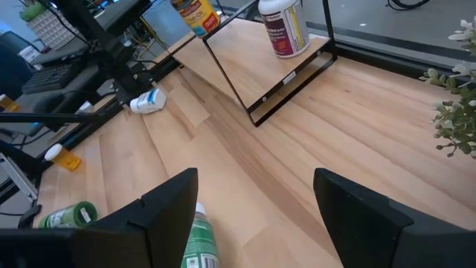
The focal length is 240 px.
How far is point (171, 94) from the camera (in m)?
0.645
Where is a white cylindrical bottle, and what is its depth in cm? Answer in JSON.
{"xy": [281, 12], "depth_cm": 36.9}
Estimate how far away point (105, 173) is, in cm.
54.5
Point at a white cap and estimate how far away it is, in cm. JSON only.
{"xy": [52, 153], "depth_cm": 58.4}
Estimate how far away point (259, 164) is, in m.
0.375
